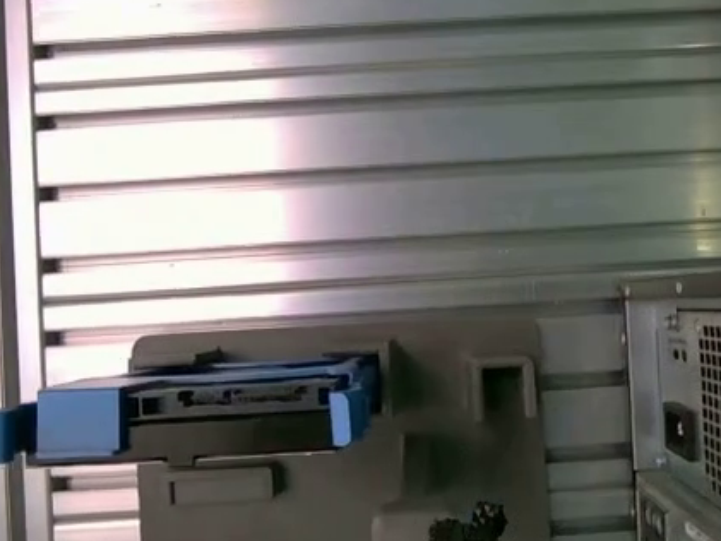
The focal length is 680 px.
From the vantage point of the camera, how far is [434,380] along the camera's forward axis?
360mm

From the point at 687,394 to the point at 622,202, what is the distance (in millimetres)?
112

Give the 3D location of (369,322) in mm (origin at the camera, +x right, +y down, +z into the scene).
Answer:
(5, 28, 366)

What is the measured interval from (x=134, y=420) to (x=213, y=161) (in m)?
0.194

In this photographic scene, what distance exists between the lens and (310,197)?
37.6cm

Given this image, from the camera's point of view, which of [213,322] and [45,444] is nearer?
[45,444]

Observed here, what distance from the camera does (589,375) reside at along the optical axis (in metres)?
0.358

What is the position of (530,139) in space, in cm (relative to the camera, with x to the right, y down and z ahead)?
(9.3, -7.2, 36.7)

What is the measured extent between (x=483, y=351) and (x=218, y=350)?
0.141 metres

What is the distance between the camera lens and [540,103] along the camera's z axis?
1.206ft

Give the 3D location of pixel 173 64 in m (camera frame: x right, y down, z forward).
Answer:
(-0.102, -0.114, 0.386)

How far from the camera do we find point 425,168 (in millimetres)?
371

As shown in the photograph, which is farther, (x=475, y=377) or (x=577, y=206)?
(x=577, y=206)

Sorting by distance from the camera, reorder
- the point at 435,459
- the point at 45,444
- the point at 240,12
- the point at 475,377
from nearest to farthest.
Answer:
the point at 45,444, the point at 475,377, the point at 435,459, the point at 240,12

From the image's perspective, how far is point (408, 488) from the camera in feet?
1.169

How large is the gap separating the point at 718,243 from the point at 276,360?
0.249 metres

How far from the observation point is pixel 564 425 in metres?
0.357

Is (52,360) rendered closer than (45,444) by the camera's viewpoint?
No

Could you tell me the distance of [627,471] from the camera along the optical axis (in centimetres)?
35.3

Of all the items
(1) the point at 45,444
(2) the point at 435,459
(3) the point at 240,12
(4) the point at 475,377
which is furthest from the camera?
(3) the point at 240,12

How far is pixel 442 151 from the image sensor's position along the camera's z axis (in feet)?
1.216

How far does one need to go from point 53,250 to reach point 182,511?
0.158 metres

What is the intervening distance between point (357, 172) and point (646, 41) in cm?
17.6
